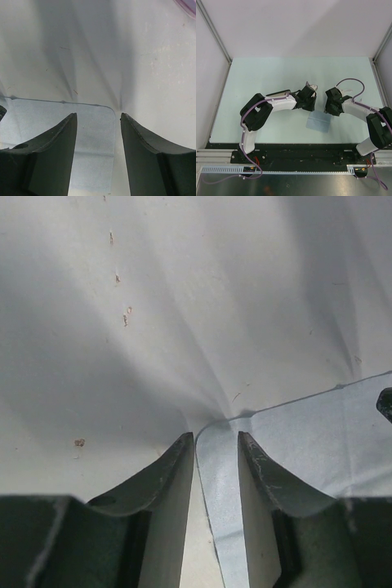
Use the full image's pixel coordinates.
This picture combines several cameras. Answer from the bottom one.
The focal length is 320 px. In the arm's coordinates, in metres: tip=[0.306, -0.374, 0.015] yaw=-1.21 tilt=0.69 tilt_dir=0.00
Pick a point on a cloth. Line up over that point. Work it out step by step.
Cloth: pixel (319, 432)
Spot straight below the gripper: (209, 428)
Error right in the picture ≈ 0.062 m
Error up in the picture ≈ -0.008 m
Picture right, in the arm's axes = (cos(yaw), sin(yaw)) = (cos(-1.21), sin(-1.21)) = (0.353, -0.936)
Picture up, in the arm's axes = (-sin(yaw), cos(yaw)) = (0.936, 0.353)
Move = error right × picture right + error up × picture up = 0.062 × (0.353, -0.936) + (-0.008) × (0.936, 0.353) = (0.014, -0.061) m
Target = tip + move = (0.306, -0.374) + (0.014, -0.061) = (0.320, -0.435) m
Length of the move = √(0.014² + (-0.061)²) = 0.063 m
Lined up already (within 0.02 m)? 0.063 ≥ 0.02, so no
